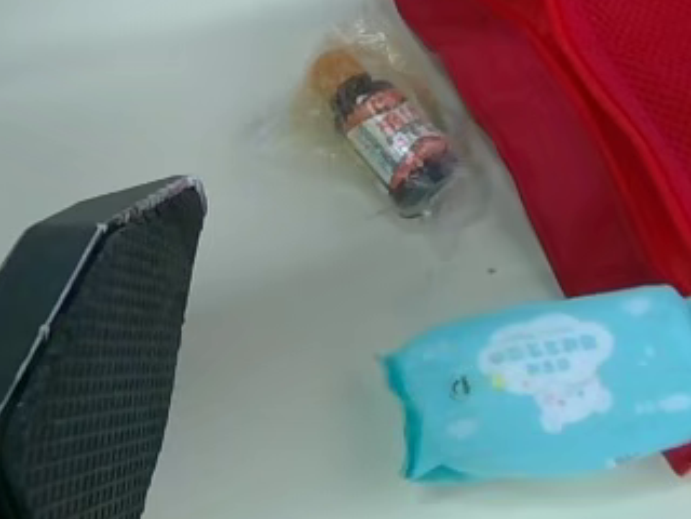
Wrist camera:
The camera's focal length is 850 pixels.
pixel (465,81) camera range:
31 cm
range to pixel (638,401):
25 cm
pixel (180,37) depth from viewpoint:
32 cm
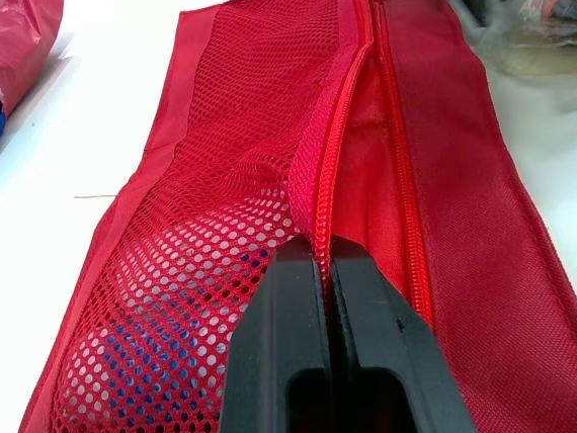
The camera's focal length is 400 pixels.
pixel (278,22) camera range:
21 cm
range to pixel (485,382):
10 cm
pixel (119,146) depth from viewpoint:
24 cm
